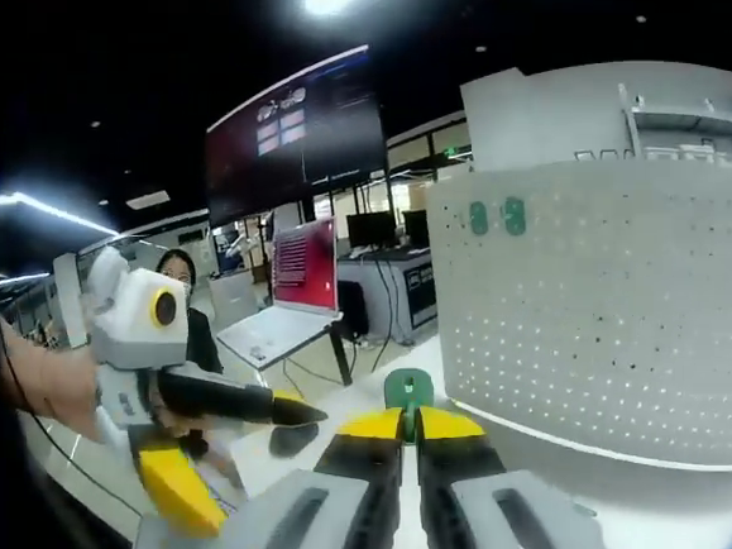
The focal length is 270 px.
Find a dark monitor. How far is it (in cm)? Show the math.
Pixel: (369, 228)
Edges: (348, 230), (395, 228)
Size in pixels = √((395 − 348)² + (230 − 228)²) = 47 px
Physical size ≈ 53.3 cm
Distance = focal length × physical size ÷ size in pixels = 270 × 53.3 ÷ 47 = 306.2 cm
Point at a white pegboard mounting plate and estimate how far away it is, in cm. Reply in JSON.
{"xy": [625, 329], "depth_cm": 21.4}
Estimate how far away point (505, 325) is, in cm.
33.3
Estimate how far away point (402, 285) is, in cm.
231.1
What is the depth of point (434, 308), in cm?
261.4
